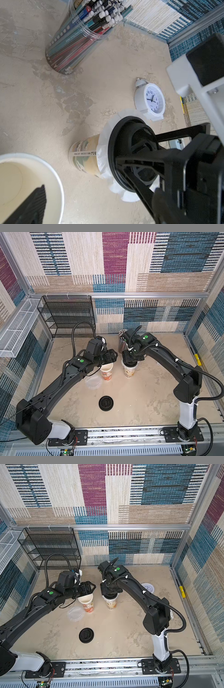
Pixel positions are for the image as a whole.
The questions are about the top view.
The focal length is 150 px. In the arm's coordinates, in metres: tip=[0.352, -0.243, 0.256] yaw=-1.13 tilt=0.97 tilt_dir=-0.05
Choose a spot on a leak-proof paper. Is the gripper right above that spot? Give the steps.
Leak-proof paper: at (102, 157)
Going straight down, the gripper lands at: (60, 186)
Gap right in the image ≈ 0.059 m
Gap up in the image ≈ 0.029 m
Image right, in the arm's axes = (cos(yaw), sin(yaw)) = (cos(-1.13), sin(-1.13)) = (0.427, -0.904)
Image up, in the arm's axes = (-sin(yaw), cos(yaw)) = (0.904, 0.427)
Move = gap right · image right + gap up · image up = 0.059 · (0.427, -0.904) + 0.029 · (0.904, 0.427) = (0.051, -0.041) m
Goal = tip + move = (0.352, -0.243) + (0.051, -0.041) = (0.403, -0.284) m
Distance to move = √(0.051² + (-0.041)²) = 0.065 m
Lined up (within 0.02 m)? 0.065 ≥ 0.02, so no
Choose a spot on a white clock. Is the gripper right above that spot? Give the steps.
White clock: at (151, 101)
Going straight down, the gripper lands at: (60, 186)
Gap right in the image ≈ 0.340 m
Gap up in the image ≈ 0.209 m
Image right, in the arm's axes = (cos(yaw), sin(yaw)) = (cos(-1.13), sin(-1.13)) = (0.427, -0.904)
Image up, in the arm's axes = (-sin(yaw), cos(yaw)) = (0.904, 0.427)
Move = gap right · image right + gap up · image up = 0.340 · (0.427, -0.904) + 0.209 · (0.904, 0.427) = (0.334, -0.218) m
Goal = tip + move = (0.352, -0.243) + (0.334, -0.218) = (0.686, -0.461) m
Distance to move = √(0.334² + (-0.218)²) = 0.399 m
Lined up (within 0.02 m)? 0.399 ≥ 0.02, so no
